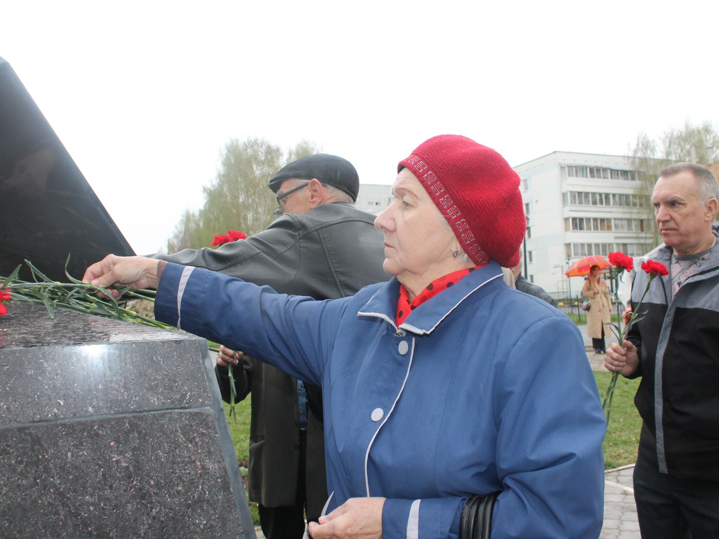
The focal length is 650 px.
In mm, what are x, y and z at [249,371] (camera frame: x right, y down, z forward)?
(-628, 583, 3701)

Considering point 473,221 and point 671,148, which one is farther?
point 671,148

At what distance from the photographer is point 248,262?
241 cm

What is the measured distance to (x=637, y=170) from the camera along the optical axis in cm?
4903

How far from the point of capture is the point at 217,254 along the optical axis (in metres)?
2.37

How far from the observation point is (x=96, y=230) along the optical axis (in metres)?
2.28

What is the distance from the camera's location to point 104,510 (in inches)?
51.8

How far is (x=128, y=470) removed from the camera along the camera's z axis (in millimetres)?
1336

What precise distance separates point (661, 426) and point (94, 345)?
264 centimetres

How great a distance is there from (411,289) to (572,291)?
55.5 m

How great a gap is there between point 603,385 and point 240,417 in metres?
5.57

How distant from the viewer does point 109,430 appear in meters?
1.35

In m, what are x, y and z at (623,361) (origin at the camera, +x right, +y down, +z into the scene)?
(1.32, 0.46, 3.24)

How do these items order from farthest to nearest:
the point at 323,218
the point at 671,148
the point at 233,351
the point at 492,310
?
the point at 671,148 > the point at 233,351 > the point at 323,218 > the point at 492,310

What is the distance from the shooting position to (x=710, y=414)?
2876 millimetres

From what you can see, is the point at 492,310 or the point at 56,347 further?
the point at 492,310

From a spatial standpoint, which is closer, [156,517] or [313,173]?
[156,517]

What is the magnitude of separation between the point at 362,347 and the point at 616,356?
1.85m

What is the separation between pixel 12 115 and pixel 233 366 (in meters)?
2.06

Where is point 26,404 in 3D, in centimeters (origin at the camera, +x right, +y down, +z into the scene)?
(-69, 28, 133)

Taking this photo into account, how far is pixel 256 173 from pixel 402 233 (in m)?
37.5

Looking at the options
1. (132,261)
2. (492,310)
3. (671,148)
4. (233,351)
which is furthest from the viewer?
(671,148)

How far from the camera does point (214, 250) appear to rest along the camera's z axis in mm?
2391
